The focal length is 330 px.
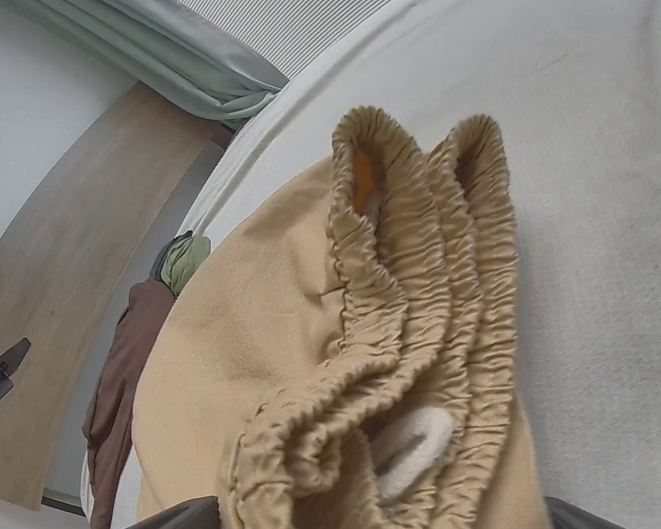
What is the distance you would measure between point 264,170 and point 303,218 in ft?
1.194

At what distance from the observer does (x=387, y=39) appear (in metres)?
0.462

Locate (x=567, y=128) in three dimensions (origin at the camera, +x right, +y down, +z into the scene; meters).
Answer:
(0.096, -0.063, 0.117)

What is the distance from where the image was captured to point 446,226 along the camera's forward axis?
0.093 m

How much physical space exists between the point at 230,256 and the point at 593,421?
18.1cm

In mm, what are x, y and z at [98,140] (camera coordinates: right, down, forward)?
(-800, -460, 1030)

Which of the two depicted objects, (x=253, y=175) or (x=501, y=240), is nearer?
(x=501, y=240)

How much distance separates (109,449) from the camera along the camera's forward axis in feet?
1.304

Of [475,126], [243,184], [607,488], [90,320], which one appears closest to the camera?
[607,488]

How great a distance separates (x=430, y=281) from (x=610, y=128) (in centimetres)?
10.0

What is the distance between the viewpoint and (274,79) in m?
1.243

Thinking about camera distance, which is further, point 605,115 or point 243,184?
point 243,184

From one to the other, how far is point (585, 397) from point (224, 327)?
0.159m

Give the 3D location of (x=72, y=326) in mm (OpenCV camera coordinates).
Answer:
(-731, 135, 799)

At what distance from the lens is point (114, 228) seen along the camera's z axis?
0.977 meters

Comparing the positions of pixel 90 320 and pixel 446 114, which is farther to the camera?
pixel 90 320

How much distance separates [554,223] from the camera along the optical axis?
10.0 centimetres

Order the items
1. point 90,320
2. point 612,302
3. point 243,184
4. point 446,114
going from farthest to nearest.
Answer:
point 90,320 → point 243,184 → point 446,114 → point 612,302

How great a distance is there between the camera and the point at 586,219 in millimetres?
91

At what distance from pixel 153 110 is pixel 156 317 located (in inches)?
42.73

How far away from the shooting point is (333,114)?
15.44 inches

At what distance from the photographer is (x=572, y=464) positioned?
0.185 feet

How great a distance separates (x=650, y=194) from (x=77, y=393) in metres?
1.097
